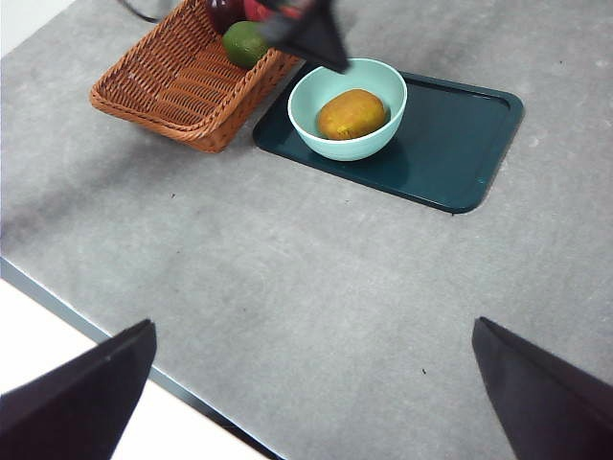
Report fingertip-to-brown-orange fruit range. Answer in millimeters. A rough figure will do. about 354 millimetres
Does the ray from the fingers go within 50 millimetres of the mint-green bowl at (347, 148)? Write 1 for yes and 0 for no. 1
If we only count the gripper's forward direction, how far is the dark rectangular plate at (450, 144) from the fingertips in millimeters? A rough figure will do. about 347 millimetres
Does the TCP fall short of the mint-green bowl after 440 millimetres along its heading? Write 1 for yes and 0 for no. 0
